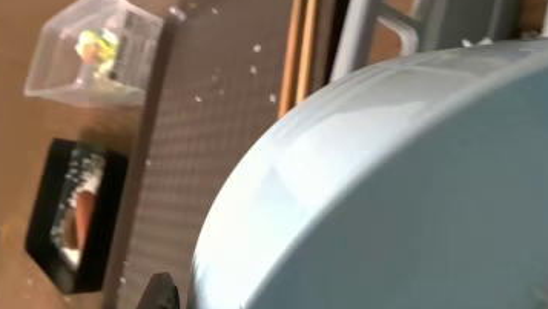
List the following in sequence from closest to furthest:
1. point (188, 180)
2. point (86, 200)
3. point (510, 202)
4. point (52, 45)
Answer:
point (510, 202) → point (188, 180) → point (86, 200) → point (52, 45)

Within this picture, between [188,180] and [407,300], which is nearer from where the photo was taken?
[407,300]

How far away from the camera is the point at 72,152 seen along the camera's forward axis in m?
0.774

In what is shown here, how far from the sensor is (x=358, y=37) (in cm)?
22.4

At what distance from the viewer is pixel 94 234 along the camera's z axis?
59.1cm

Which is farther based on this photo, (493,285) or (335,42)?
(335,42)

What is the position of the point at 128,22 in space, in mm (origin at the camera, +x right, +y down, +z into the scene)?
(-177, -161, 580)

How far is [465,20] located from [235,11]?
0.290m

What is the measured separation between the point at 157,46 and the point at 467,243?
20.44 inches

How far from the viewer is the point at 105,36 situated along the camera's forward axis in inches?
22.47

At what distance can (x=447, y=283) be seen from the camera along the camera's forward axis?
0.154 meters

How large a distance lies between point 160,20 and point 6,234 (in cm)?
71.6

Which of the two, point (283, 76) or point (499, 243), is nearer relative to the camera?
point (499, 243)

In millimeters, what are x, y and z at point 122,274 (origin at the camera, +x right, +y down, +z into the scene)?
(-174, 137, 555)

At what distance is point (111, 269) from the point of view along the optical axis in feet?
1.829

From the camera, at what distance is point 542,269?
154mm

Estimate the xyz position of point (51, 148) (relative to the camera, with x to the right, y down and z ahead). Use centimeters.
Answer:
(-36.6, -1.0, 77.4)

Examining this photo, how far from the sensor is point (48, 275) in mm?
726

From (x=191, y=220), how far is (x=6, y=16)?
33.41 inches

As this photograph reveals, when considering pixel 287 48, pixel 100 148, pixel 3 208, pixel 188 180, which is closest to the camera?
pixel 287 48

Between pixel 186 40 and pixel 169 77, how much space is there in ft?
0.161

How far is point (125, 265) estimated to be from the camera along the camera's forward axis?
1.827ft
